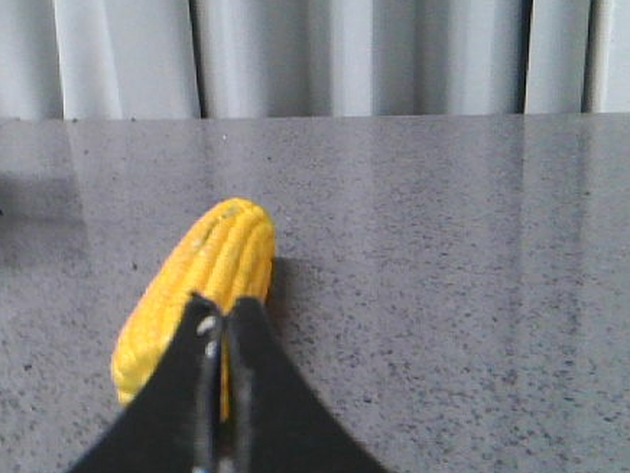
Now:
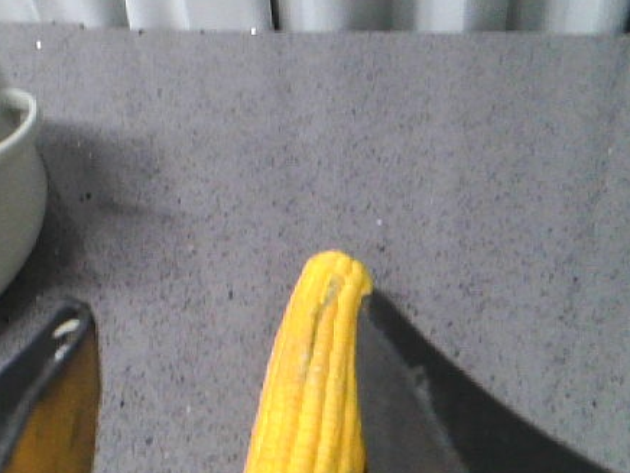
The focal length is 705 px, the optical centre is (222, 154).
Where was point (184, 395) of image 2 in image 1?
[73, 333]
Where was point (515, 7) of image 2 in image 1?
[417, 103]
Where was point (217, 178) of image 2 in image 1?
[133, 199]
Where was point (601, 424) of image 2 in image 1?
[502, 333]
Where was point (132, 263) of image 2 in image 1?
[35, 251]
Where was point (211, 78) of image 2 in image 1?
[137, 143]
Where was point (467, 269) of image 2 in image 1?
[371, 243]
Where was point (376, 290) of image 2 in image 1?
[281, 258]
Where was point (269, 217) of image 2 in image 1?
[181, 219]
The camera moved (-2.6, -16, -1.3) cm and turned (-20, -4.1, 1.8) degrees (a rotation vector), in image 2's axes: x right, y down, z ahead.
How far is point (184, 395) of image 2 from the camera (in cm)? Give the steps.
In image 1: (73, 333)
Lens distortion: small
Corrected for the turn = (73, 333) rotated by (20, 4.1, -1.8) degrees = (130, 86)
Disparity in y = 86 − 395 = -309 px
Pixels from centre = 86 − 154 = -68 px
Depth = (focal length × move down − pixels from centre × move ahead) / disparity = (705 × (-16) − (-68) × (-1.3)) / (-309) = (-11280 − 88.4) / (-309) = -11368.4 / (-309) = 36.8 cm
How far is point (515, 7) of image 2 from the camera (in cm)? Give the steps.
In image 1: (417, 103)
Lens distortion: small
Corrected for the turn = (417, 103) rotated by (20, 4.1, -1.8) degrees = (489, -175)
Disparity in y = -175 − 7 = -182 px
Pixels from centre = -175 − 154 = -329 px
Depth = (focal length × move down − pixels from centre × move ahead) / disparity = (705 × (-16) − (-329) × (-1.3)) / (-182) = (-11280 − 427.7) / (-182) = -11707.7 / (-182) = 64.3 cm
